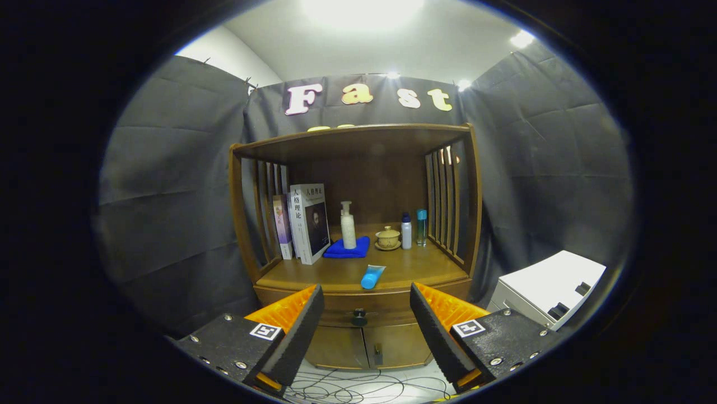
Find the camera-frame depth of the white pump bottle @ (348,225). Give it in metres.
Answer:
roughly 0.60m
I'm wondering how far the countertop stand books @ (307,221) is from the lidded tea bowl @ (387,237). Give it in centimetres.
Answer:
roughly 26cm
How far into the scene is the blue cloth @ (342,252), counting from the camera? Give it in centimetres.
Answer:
roughly 56cm
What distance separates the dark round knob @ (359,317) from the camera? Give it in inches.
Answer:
roughly 13in
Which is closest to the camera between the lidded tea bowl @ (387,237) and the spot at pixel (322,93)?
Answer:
the lidded tea bowl @ (387,237)
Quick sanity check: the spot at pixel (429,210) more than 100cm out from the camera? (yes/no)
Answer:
no
